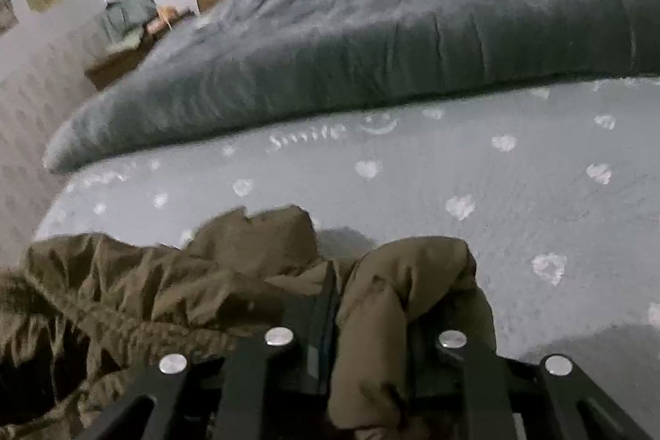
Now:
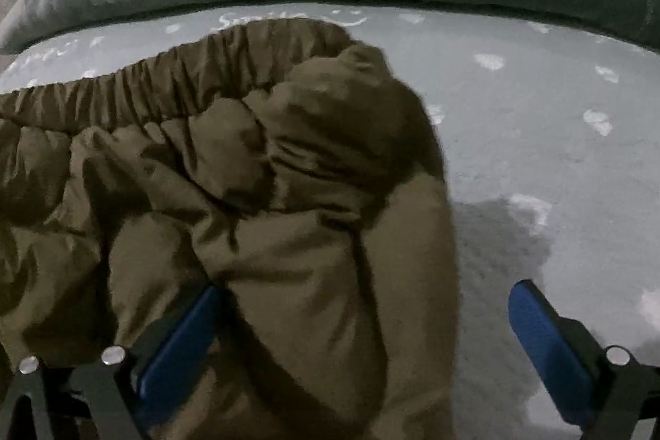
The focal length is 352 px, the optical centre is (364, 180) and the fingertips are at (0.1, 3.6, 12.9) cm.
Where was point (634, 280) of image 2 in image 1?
[642, 298]
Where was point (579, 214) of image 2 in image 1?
[590, 258]
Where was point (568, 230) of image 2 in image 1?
[583, 273]
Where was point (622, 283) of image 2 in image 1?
[631, 303]
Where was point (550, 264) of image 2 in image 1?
[570, 302]
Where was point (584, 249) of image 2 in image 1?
[596, 284]
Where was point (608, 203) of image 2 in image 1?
[614, 243]
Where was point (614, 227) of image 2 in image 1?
[620, 261]
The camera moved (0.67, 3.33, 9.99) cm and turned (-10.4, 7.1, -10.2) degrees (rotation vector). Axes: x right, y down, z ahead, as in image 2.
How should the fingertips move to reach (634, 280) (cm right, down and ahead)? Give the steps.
Match in image 1: (642, 298)
Lens distortion: too large to triangulate
Depth ≈ 21.4 cm
Right of the camera ≈ 21.9 cm
Down from the camera ≈ 8.1 cm
Offset = (right, down, depth) − fingertips = (21.9, 8.1, 21.4) − (0.1, 3.6, 12.9) = (21.8, 4.5, 8.5) cm
If I closed now, would that point be between the fingertips? no
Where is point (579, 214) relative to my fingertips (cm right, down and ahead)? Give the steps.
Match in image 1: (590, 258)
Lens distortion: too large to triangulate
Depth ≈ 25.7 cm
Right of the camera ≈ 18.2 cm
Down from the camera ≈ 2.8 cm
Offset = (right, down, depth) − fingertips = (18.2, 2.8, 25.7) − (0.1, 3.6, 12.9) = (18.1, -0.8, 12.8) cm
If I closed now, would that point be between the fingertips? no
